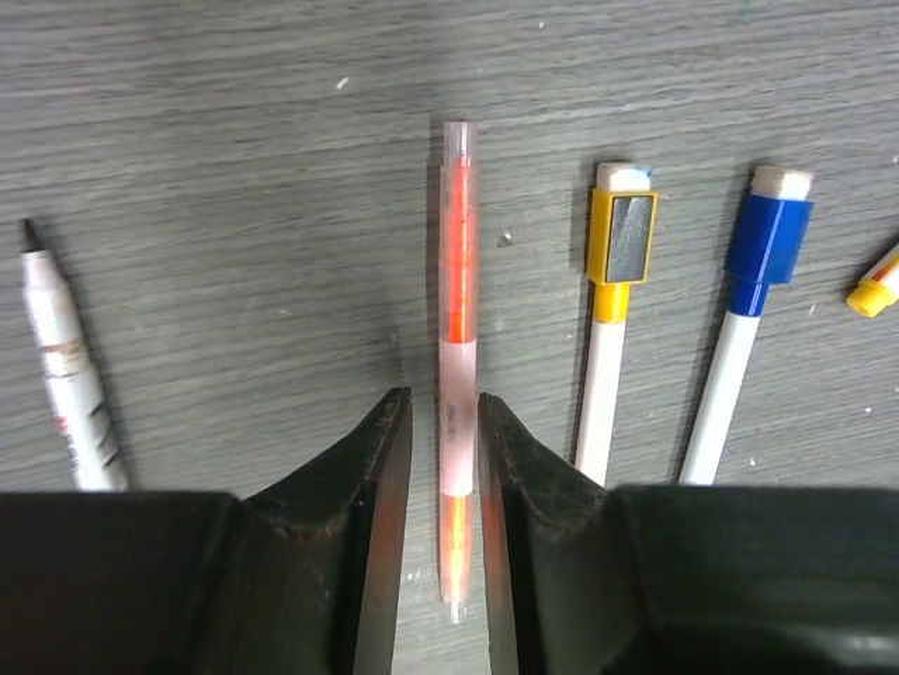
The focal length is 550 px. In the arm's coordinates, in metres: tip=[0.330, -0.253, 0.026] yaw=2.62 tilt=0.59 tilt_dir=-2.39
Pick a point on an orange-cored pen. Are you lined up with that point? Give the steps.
Orange-cored pen: at (457, 348)
Where the gripper would land: (440, 400)
Gap right in the image ≈ 0.004 m
Gap up in the image ≈ 0.016 m
Image right, in the arm's axes = (cos(yaw), sin(yaw)) = (cos(2.62), sin(2.62)) = (-0.867, 0.498)
Image up, in the arm's axes = (-sin(yaw), cos(yaw)) = (-0.498, -0.867)
Move = gap right × image right + gap up × image up = 0.004 × (-0.867, 0.498) + 0.016 × (-0.498, -0.867) = (-0.011, -0.012) m
New position = tip + move = (0.330, -0.253) + (-0.011, -0.012) = (0.319, -0.265) m
Distance to move = √((-0.011)² + (-0.012)²) = 0.016 m
Lined up (within 0.02 m)? 0.016 < 0.02, so yes
